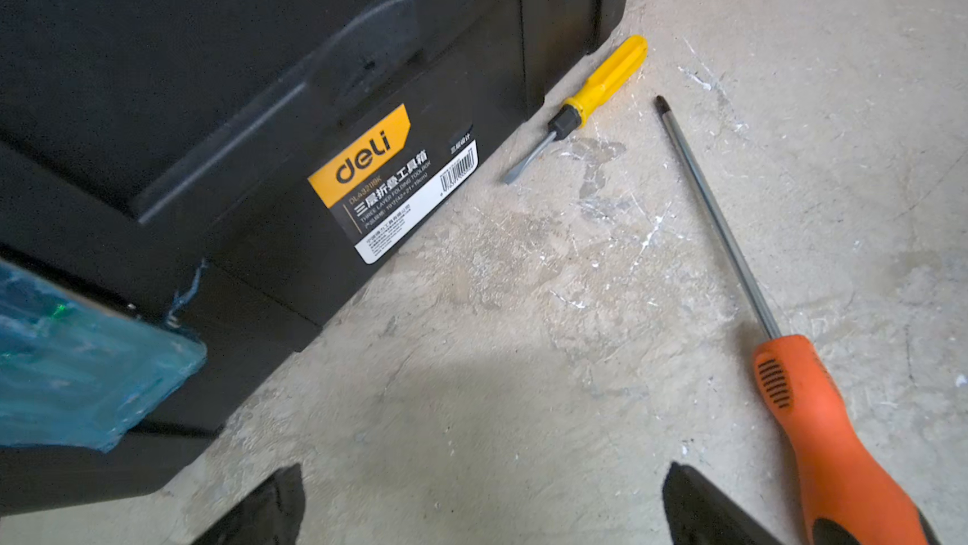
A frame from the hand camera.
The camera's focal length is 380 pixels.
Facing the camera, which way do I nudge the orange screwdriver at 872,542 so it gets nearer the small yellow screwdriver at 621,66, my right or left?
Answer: right
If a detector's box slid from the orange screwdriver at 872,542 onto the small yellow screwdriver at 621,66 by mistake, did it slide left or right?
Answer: left
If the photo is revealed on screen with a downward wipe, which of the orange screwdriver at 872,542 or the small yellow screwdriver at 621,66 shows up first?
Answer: the small yellow screwdriver
